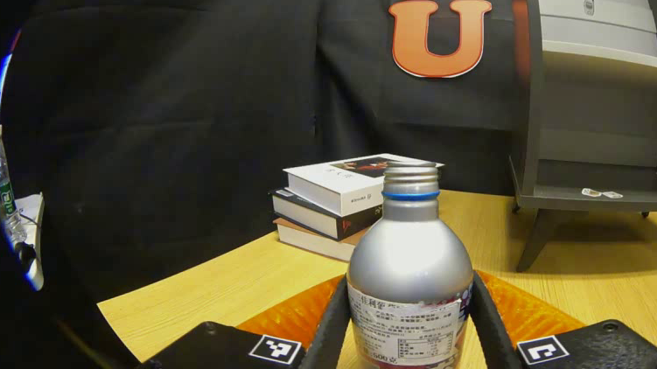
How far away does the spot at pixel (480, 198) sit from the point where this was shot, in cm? About 59.4 centimetres.
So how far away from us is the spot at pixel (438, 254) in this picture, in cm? That's 10.0 centimetres.
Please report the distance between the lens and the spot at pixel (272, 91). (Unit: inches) Maybe 31.0 inches.
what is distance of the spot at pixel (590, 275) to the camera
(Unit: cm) Depth: 23.8 centimetres.
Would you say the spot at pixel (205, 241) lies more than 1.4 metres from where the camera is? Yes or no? no
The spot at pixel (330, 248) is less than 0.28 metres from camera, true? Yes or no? no
